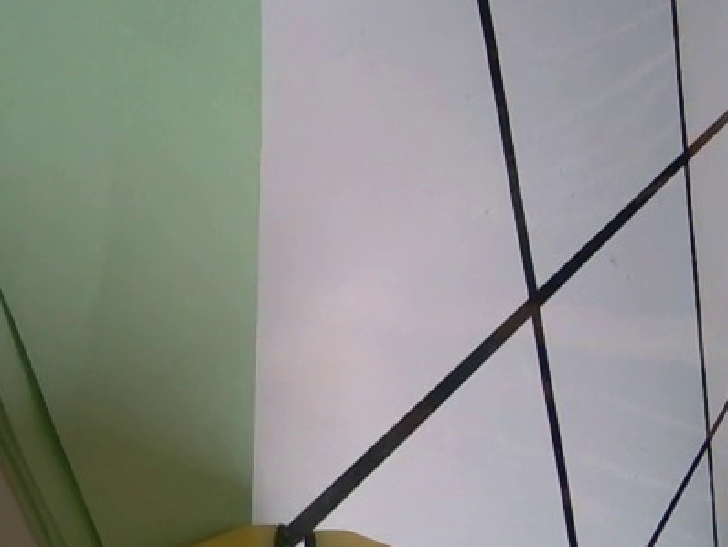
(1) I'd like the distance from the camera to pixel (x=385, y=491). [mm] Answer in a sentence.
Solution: Along the camera's viewing axis, pixel (x=385, y=491) is 118mm out.
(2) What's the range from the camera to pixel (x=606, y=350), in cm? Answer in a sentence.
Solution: In this image, the depth of pixel (x=606, y=350) is roughly 18.6cm.
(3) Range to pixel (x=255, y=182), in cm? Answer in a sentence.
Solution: Pixel (x=255, y=182) has a depth from the camera of 9.4cm.
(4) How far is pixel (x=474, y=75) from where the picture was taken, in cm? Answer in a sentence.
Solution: Pixel (x=474, y=75) has a depth from the camera of 13.4cm.
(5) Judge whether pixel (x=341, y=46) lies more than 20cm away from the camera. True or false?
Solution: false
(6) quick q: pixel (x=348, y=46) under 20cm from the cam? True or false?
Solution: true
